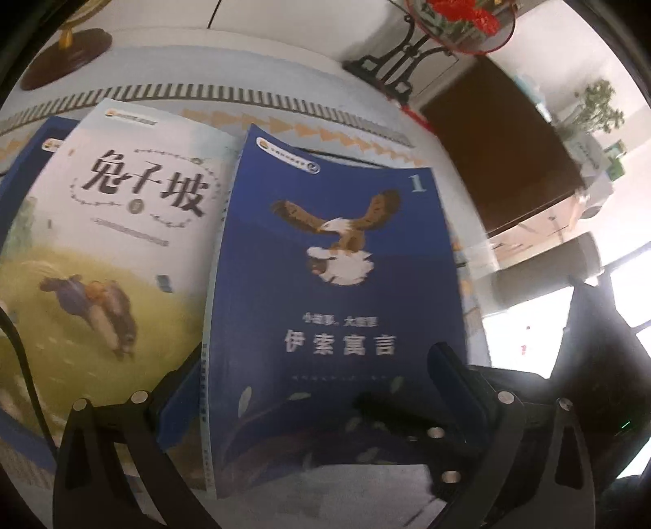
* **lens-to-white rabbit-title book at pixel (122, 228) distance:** 10 cm
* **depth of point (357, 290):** 16 cm
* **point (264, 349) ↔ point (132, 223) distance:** 10 cm
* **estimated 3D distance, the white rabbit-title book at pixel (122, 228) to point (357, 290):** 14 cm
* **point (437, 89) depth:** 45 cm
